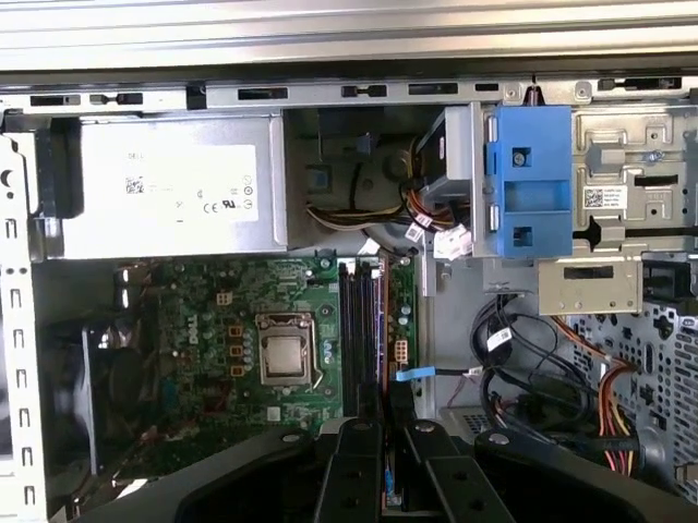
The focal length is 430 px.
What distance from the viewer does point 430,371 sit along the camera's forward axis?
15.04 inches

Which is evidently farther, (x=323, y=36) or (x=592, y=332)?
(x=592, y=332)

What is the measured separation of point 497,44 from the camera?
0.743 feet

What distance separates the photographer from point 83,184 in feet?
0.796

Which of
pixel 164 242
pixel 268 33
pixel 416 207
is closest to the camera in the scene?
pixel 268 33

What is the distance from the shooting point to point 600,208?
9.52 inches

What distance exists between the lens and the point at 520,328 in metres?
0.408

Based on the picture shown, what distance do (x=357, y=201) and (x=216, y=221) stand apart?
174 millimetres

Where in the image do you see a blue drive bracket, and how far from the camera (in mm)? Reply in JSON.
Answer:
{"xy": [528, 180], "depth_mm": 233}

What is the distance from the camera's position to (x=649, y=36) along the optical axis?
22.7cm

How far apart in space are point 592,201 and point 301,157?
213 millimetres

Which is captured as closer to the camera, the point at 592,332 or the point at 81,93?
the point at 81,93

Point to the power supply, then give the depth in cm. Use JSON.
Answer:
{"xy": [165, 195], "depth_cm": 24.4}

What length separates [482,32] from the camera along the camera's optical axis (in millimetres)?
227

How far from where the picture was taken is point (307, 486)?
0.344ft

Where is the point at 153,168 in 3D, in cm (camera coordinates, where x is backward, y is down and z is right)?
(-24.3, -5.5, -11.1)

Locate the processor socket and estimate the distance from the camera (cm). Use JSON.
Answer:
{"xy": [285, 355], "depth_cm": 39.0}

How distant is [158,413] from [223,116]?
0.241 meters

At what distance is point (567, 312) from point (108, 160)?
27.6 cm

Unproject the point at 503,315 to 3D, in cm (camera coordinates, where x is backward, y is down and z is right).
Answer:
(-37.8, 4.3, 13.5)
